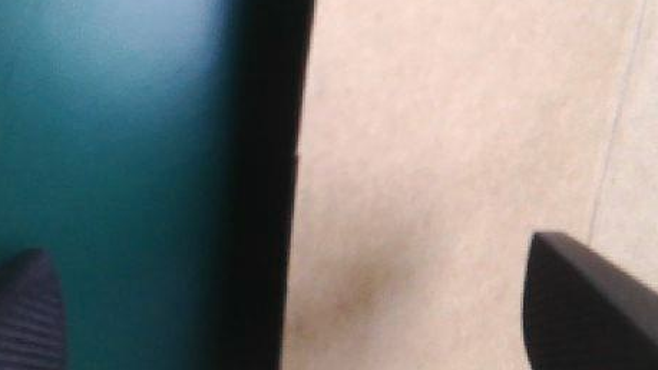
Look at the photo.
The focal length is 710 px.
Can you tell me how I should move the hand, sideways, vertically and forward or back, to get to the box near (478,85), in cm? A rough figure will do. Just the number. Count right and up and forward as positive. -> 4, 3, 3
